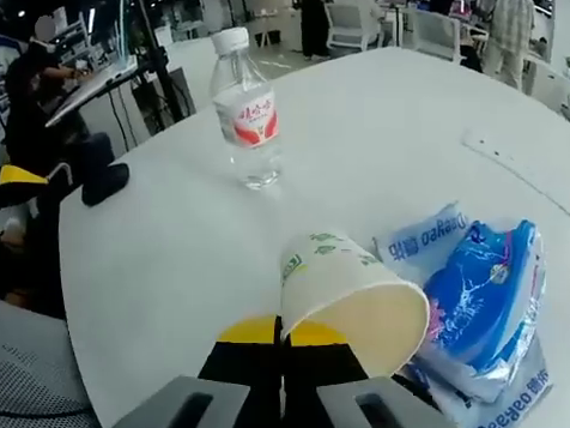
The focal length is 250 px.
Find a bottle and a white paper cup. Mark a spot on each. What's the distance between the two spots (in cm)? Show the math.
Bottle: at (243, 94), depth ≈ 20.9 cm
White paper cup: at (335, 285), depth ≈ 9.7 cm
Offset across the image ≈ 14.5 cm
Depth offset = 20.9 − 9.7 = 11.2 cm
Straight-line distance = √(offset across the image² + depth offset²) = √(14.5² + 11.2²) = 18.3 cm
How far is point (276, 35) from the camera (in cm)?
424.3
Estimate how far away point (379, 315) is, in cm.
10.9
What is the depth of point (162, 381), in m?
0.152
